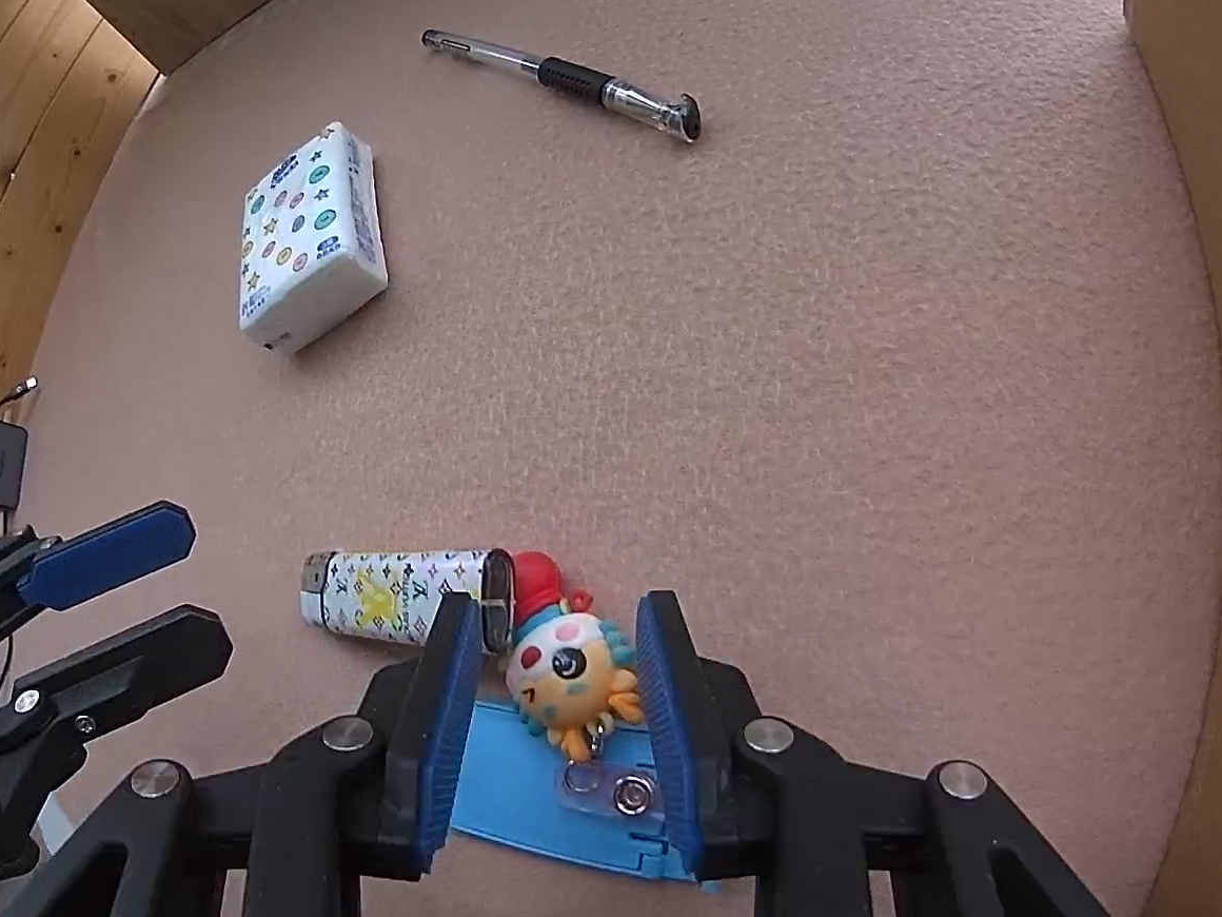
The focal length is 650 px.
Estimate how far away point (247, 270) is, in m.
0.20
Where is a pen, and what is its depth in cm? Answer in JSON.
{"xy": [565, 77], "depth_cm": 18.2}
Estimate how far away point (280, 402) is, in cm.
22.0
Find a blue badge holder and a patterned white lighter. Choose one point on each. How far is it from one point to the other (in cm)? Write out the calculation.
Blue badge holder: at (554, 820), depth ≈ 13.3 cm
Patterned white lighter: at (401, 593), depth ≈ 14.6 cm
Difference across the image ≈ 6.4 cm
Depth difference = 14.6 - 13.3 = 1.3 cm
Total distance = √(difference across the image² + depth difference²) = √(6.4² + 1.3²) = 6.5 cm
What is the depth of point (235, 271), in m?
0.26
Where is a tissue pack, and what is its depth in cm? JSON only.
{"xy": [312, 240], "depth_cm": 19.0}
